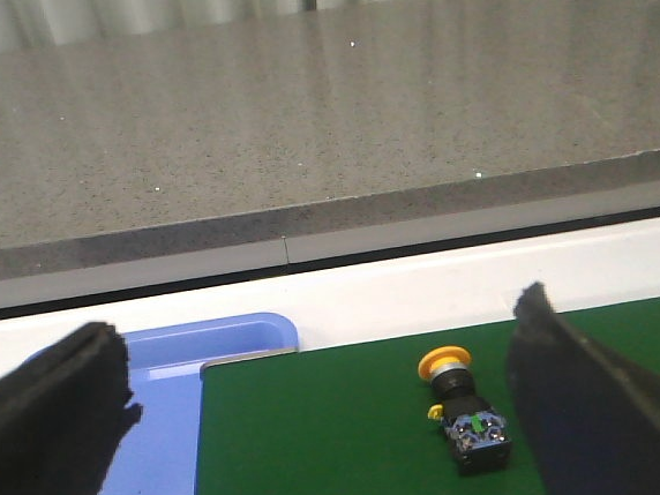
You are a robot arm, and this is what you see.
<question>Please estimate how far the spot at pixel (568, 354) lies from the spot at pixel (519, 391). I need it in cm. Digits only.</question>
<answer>1.8</answer>
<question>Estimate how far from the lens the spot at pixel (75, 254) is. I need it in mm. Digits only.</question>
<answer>582</answer>
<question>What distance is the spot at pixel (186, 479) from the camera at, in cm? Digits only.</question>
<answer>45.6</answer>
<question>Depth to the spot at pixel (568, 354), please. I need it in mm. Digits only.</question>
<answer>88</answer>
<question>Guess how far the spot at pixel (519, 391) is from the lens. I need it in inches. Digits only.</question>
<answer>4.1</answer>
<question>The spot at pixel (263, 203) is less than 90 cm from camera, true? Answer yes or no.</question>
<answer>Yes</answer>
